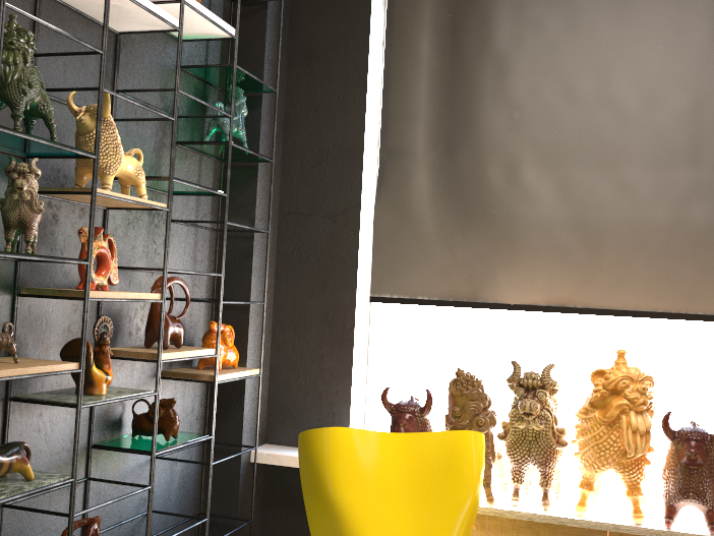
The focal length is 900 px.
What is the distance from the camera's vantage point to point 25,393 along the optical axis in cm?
295

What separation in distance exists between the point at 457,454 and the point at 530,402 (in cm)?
58

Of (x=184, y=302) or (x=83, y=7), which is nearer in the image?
(x=83, y=7)

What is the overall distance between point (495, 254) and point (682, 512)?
4.40 ft

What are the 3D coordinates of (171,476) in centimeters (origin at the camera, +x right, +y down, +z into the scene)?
(-82, 92, 397)

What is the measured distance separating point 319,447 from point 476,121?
1969 mm

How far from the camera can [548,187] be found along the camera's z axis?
13.8ft

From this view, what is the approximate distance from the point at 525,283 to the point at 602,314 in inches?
14.5

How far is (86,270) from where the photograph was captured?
2788 millimetres

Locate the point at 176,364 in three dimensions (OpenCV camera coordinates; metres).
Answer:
(-0.80, 0.43, 3.97)

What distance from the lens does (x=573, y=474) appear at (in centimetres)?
424

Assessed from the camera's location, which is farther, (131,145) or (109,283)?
(131,145)

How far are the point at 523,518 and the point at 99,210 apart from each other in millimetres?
2004

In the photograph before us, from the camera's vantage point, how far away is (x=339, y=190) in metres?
4.49

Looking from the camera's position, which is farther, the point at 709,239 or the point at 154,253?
the point at 709,239

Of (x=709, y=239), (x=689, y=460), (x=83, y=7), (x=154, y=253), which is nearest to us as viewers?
(x=83, y=7)

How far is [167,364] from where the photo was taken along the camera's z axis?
3888 mm

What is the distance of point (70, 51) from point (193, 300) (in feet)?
3.87

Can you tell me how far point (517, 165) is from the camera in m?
4.24

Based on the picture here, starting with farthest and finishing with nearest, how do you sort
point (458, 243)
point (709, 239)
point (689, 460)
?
point (458, 243) > point (709, 239) > point (689, 460)

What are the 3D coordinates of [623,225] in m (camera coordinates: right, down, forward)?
(1.20, -0.19, 4.10)

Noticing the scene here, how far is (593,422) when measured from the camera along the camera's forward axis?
136 inches

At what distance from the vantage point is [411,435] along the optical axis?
3098 millimetres
